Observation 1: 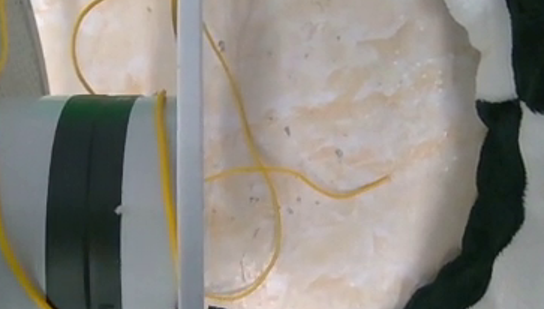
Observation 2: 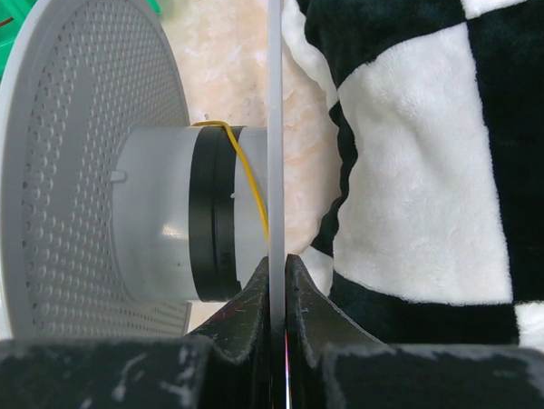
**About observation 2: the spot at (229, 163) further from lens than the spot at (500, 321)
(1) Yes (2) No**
2

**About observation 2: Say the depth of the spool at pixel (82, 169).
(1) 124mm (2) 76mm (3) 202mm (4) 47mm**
1

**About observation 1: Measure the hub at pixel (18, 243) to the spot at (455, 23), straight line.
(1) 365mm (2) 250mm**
2

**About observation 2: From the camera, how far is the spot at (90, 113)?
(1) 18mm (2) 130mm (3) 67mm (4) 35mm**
2

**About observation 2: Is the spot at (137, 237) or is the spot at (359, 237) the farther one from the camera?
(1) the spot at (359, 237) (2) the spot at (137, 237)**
1

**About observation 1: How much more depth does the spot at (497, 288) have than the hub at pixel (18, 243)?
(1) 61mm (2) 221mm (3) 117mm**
3

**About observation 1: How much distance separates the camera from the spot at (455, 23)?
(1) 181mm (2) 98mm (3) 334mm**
3

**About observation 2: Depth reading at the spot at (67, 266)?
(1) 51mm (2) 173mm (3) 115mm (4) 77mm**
3

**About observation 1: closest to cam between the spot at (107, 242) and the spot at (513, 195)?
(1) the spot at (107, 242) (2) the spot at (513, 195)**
1

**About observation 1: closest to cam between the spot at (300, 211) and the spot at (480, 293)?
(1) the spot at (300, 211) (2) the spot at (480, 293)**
2

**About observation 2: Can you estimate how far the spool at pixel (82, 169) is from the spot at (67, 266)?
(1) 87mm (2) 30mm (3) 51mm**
2

